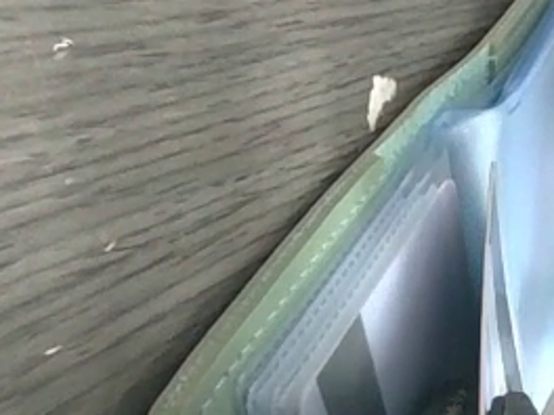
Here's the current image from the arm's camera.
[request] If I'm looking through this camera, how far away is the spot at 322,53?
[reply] 4.9 inches
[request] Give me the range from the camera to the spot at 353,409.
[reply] 4.7 inches
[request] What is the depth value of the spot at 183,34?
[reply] 3.9 inches
